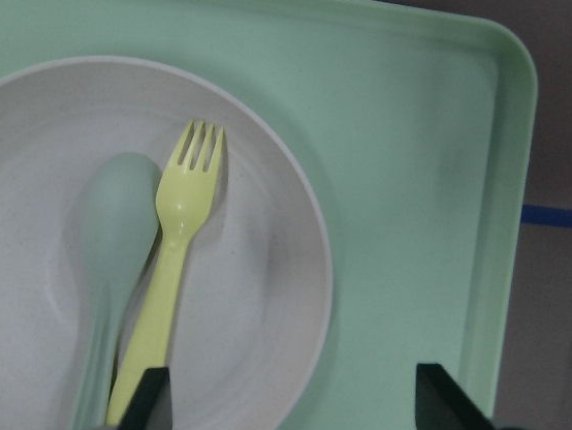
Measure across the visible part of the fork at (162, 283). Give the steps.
Physical span ~ 13.1 cm
Endpoints: (138, 383), (203, 122)
Apparent span = sqrt((203 - 138)**2 + (383 - 122)**2) = 269 px
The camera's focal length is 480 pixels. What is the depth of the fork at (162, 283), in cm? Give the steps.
Distance = focal length * physical span / apparent span = 480 * 13.1 / 269 = 23.4 cm
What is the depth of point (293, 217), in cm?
23.0
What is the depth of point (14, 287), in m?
0.235
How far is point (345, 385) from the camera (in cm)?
25.4
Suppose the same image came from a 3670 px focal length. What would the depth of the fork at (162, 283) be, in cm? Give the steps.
Distance = focal length * physical span / apparent span = 3670 * 13.1 / 269 = 178.7 cm
